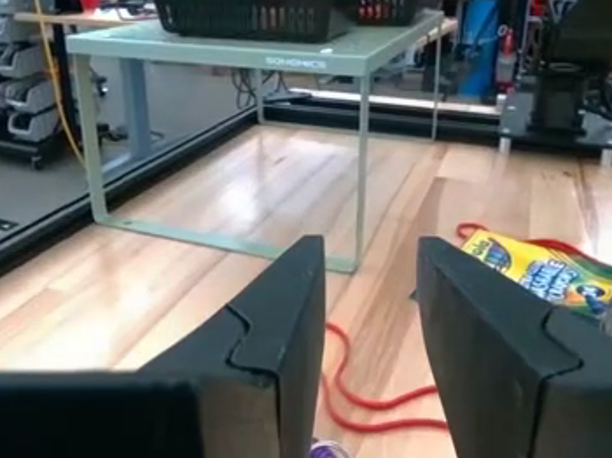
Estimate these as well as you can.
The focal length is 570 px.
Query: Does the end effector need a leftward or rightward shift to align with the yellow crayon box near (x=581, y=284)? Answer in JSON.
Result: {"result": "right"}
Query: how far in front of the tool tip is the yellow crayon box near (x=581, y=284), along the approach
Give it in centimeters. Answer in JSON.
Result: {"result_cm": 20.3}
